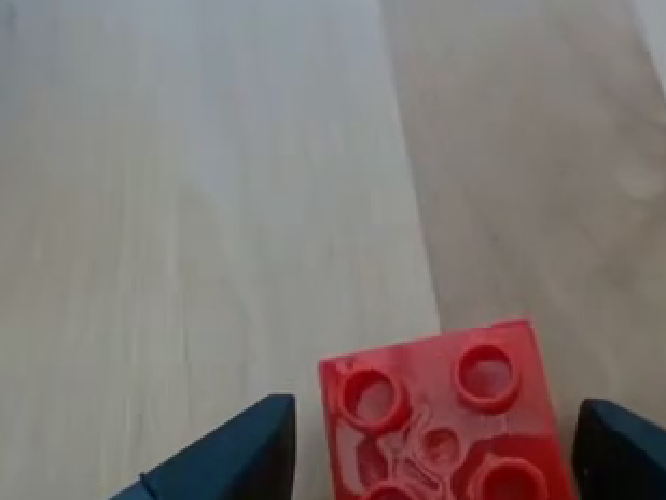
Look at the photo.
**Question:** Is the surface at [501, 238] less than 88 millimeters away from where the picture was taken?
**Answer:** nope

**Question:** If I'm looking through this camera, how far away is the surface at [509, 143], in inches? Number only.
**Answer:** 4.9

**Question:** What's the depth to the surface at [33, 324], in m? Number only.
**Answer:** 0.135

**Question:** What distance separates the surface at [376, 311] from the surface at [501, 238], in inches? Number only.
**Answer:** 1.0

